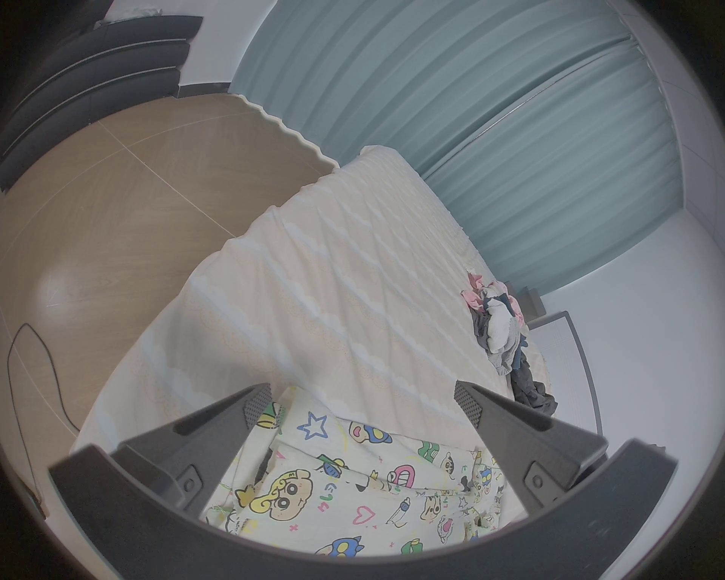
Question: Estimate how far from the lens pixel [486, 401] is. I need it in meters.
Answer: Roughly 0.066 m from the viewpoint.

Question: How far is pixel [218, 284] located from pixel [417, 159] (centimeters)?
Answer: I'd say 142.4 cm.

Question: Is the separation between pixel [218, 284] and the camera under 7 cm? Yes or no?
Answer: no

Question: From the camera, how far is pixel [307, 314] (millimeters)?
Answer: Approximately 215 mm.

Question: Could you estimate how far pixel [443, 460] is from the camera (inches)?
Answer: I'd estimate 9.2 in.

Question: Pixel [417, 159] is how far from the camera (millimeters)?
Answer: Its depth is about 1157 mm.

